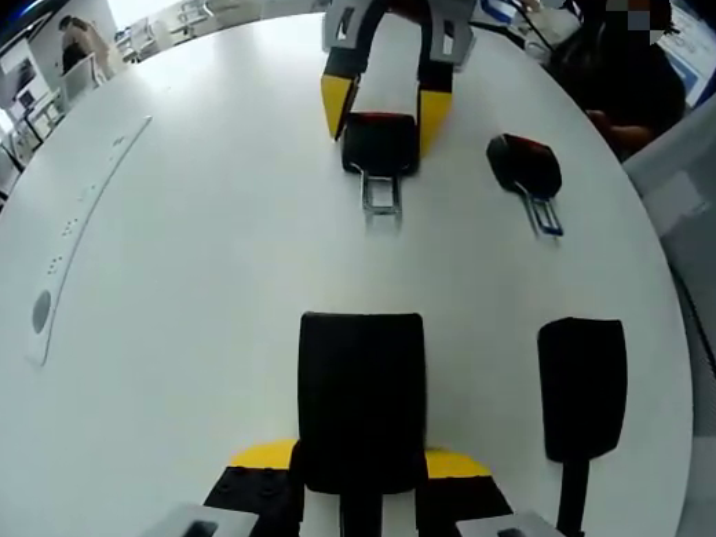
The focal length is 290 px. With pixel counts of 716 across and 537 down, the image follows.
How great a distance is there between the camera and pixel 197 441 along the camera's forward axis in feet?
0.362

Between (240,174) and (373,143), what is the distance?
0.096 metres

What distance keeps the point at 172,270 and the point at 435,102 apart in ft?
0.657

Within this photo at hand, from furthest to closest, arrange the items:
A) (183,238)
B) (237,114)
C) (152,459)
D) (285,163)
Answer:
1. (237,114)
2. (285,163)
3. (183,238)
4. (152,459)

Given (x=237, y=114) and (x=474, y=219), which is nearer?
(x=474, y=219)

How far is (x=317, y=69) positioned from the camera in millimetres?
274

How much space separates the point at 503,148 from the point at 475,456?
19.4 cm

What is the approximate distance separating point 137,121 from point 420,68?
0.341m

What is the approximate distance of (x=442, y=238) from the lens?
165 mm

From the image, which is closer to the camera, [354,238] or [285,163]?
[354,238]

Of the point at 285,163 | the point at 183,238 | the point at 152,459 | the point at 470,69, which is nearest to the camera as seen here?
the point at 152,459

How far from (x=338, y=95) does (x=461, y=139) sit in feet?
0.340

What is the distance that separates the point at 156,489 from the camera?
93 millimetres

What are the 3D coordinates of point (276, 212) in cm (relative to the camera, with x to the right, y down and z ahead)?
(-5.0, -3.5, 17.3)

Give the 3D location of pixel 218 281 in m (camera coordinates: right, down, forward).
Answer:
(-0.079, 0.006, 0.152)

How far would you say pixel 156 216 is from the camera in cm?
17.7

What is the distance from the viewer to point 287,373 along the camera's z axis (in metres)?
0.129

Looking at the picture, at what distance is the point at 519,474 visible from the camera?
0.339 ft

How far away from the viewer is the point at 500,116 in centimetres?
23.7

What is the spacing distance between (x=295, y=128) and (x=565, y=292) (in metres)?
0.230

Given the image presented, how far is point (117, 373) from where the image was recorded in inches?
4.86

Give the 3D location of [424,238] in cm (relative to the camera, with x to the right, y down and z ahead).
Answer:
(3.8, -1.8, 16.5)

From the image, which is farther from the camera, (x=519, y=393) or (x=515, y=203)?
(x=515, y=203)
